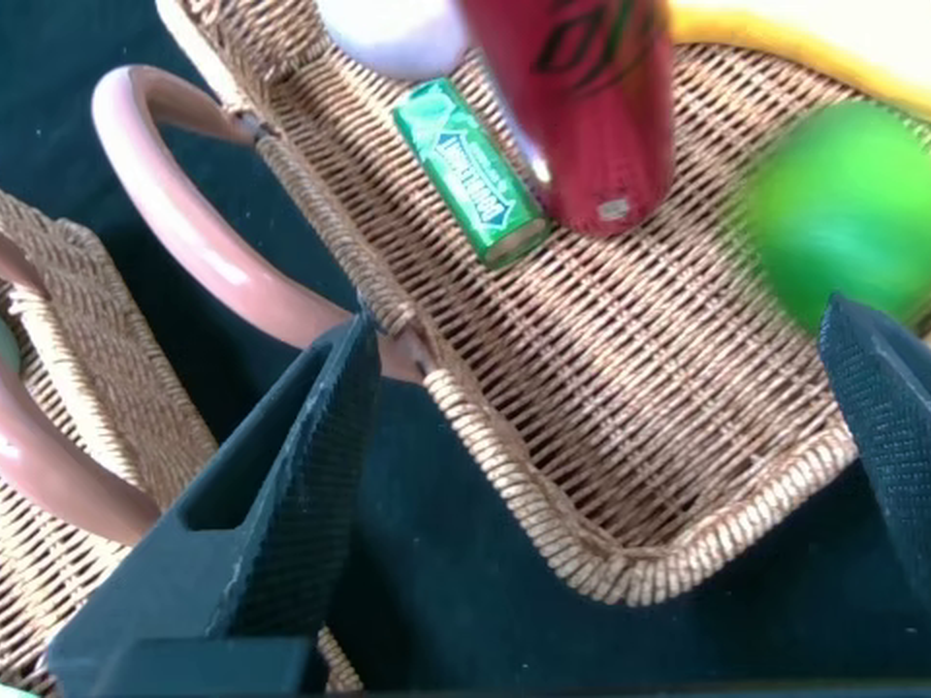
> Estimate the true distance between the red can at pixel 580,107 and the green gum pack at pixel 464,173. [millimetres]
Around 74 mm
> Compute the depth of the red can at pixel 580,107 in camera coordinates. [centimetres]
Around 16.6 cm
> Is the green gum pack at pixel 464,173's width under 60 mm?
Yes
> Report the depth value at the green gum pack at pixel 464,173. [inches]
Around 9.0 in
